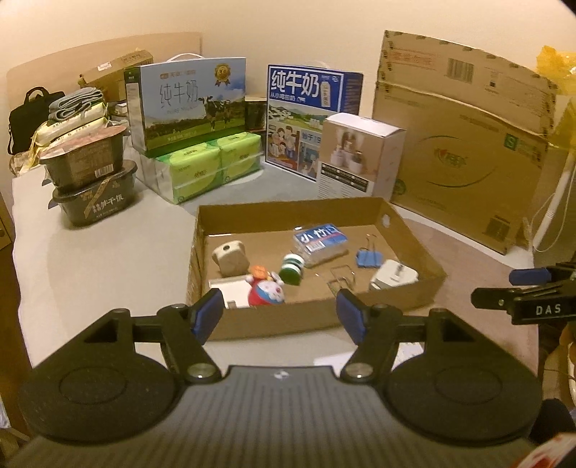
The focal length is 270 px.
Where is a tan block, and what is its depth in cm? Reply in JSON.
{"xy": [230, 256], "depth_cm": 35.2}
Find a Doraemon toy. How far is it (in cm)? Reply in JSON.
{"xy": [266, 289], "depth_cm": 30.4}
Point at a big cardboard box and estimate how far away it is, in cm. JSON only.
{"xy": [468, 144], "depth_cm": 41.1}
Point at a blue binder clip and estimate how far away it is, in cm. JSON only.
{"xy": [367, 259], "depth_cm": 40.6}
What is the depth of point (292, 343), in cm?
29.7
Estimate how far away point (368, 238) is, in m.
0.47
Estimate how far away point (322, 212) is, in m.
0.47
